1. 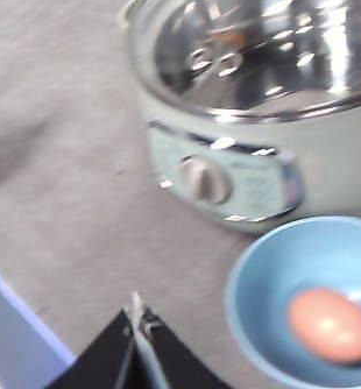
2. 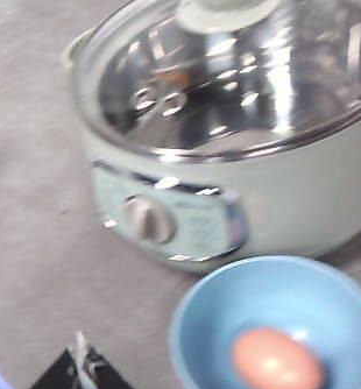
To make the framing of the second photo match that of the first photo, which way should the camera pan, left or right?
left
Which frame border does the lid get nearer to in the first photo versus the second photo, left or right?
right
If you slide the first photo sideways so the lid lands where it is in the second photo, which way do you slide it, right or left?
left
